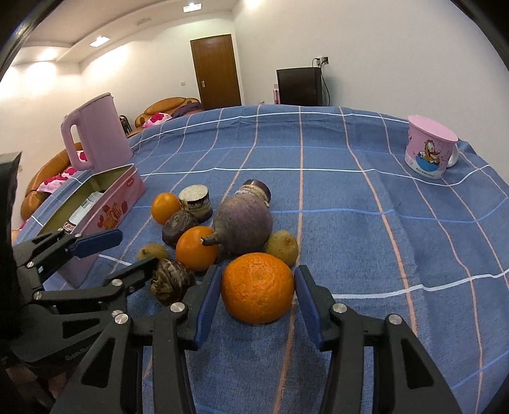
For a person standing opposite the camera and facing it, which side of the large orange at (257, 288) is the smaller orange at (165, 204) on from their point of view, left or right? Right.
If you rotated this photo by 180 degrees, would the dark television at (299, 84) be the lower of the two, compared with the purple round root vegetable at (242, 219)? Yes.
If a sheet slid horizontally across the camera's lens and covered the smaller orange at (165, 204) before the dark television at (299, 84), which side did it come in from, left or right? Left.
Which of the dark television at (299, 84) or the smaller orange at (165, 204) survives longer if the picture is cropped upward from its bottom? The dark television.
